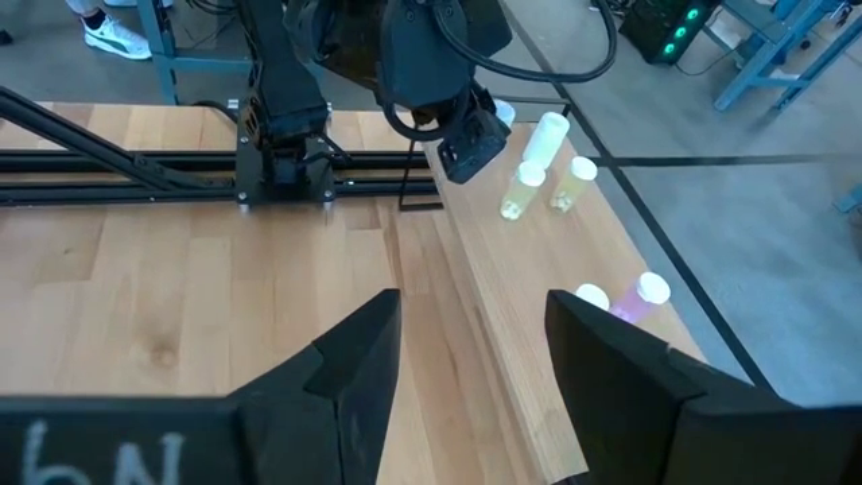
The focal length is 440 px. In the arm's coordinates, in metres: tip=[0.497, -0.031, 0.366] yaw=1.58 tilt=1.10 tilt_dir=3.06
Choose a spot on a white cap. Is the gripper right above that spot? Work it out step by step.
White cap: at (653, 290)
Going straight down, the gripper lands: below the picture
Offset right in the picture ≈ 0.209 m
Offset up in the picture ≈ 0.149 m
Picture right, in the arm's axes = (cos(yaw), sin(yaw)) = (cos(1.58), sin(1.58)) = (-0.009, 1.000)
Picture up, in the arm's axes = (-sin(yaw), cos(yaw)) = (-1.000, -0.009)
Move = offset right * picture right + offset up * picture up = 0.209 * (-0.009, 1.000) + 0.149 * (-1.000, -0.009) = (-0.151, 0.208) m
Goal = tip + move = (0.497, -0.031) + (-0.151, 0.208) = (0.346, 0.177) m
Length of the move = sqrt((-0.151)^2 + 0.208^2) = 0.257 m
Lined up (within 0.02 m)? 0.257 >= 0.02, so no
